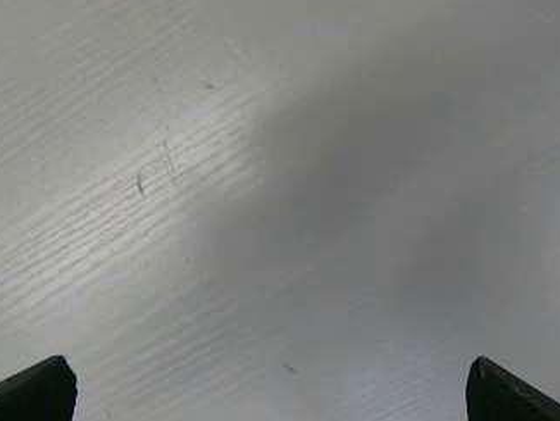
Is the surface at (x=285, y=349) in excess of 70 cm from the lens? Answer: no
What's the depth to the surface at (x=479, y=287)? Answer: 29.3 cm
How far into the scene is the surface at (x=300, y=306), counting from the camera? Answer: 29.3 cm
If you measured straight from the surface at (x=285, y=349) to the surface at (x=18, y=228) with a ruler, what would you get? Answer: 12.5 cm
